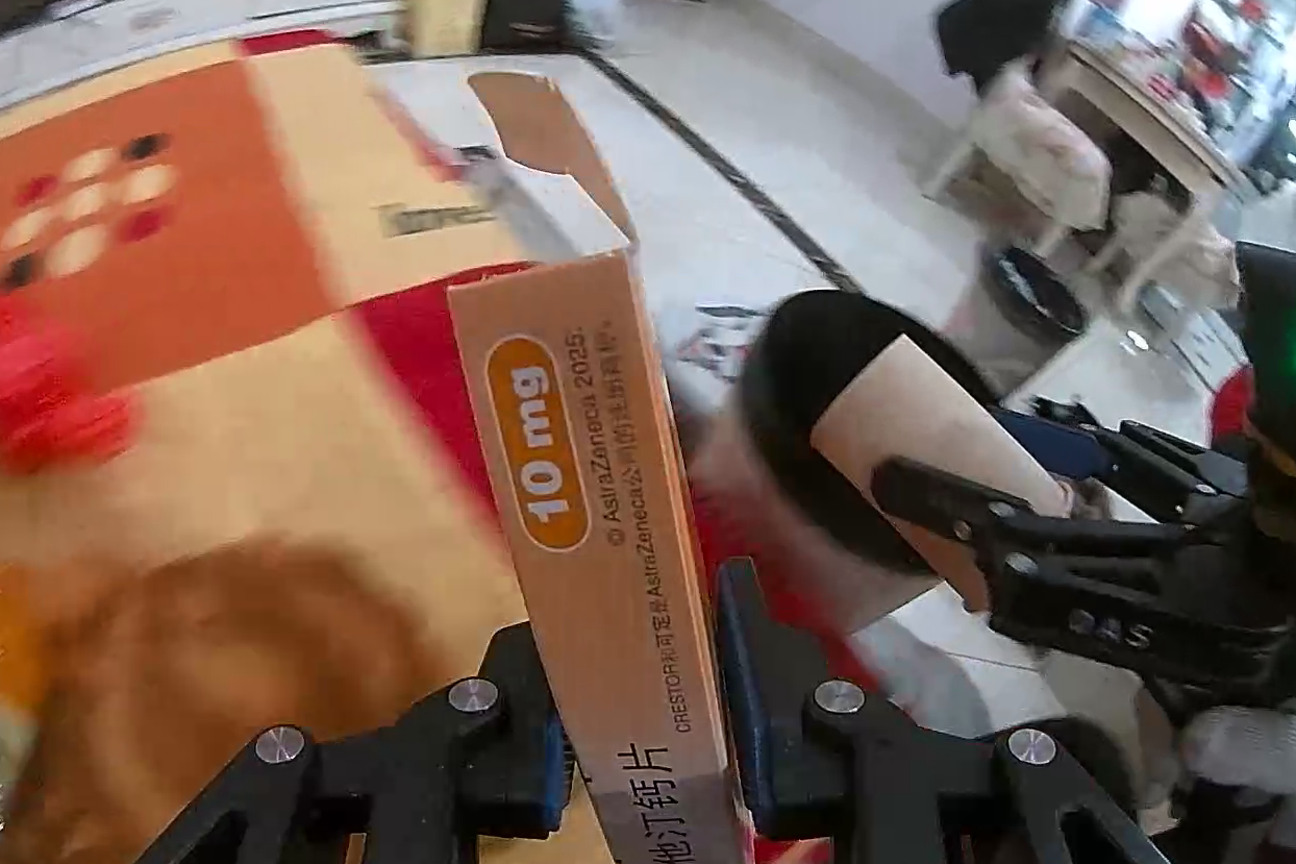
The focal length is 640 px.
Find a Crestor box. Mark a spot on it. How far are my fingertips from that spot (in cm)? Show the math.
Where the fingertips would meet: at (652, 591), depth: about 13.1 cm
Crestor box: at (566, 385), depth: about 6.1 cm
Forward = object depth - fingertip depth = 6.1 - 13.1 = -7.0 cm
Right of the fingertips: about -0.8 cm
Down from the fingertips: about -3.8 cm
Straight-line distance = sqrt(forward^2 + right^2 + down^2) = sqrt((-7.0)^2 + (-0.8)^2 + (-3.8)^2) = 8.0 cm
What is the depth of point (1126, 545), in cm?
12.9
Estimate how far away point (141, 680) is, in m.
0.143
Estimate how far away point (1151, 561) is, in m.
0.120
